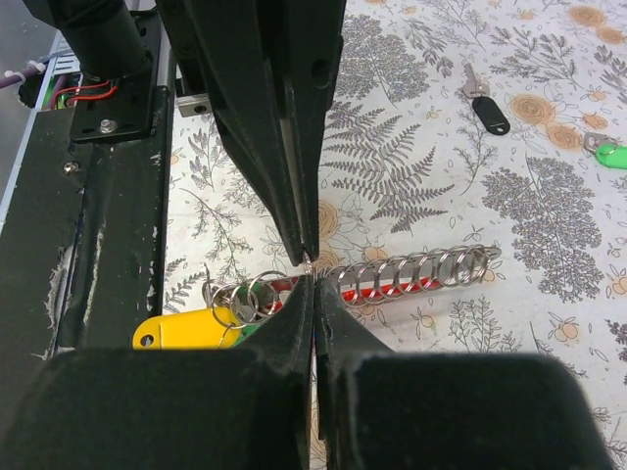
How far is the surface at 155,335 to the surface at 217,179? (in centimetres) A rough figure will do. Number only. 17
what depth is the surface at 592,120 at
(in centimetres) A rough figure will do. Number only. 34
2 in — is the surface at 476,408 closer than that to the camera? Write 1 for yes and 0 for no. 1
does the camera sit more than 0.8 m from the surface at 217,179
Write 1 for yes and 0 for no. 0
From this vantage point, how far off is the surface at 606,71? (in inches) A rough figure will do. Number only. 15
